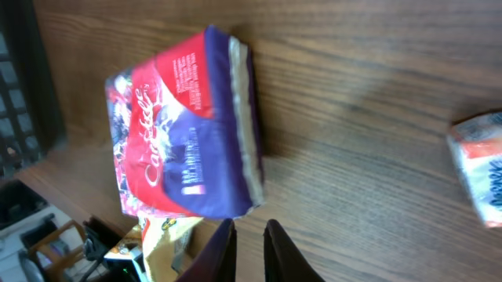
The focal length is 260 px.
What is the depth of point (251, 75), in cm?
18.8
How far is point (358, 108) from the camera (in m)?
0.175
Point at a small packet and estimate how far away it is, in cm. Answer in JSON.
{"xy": [474, 136], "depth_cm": 13.8}
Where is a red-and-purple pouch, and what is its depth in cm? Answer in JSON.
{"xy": [180, 98], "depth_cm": 16.9}
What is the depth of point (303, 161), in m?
0.211
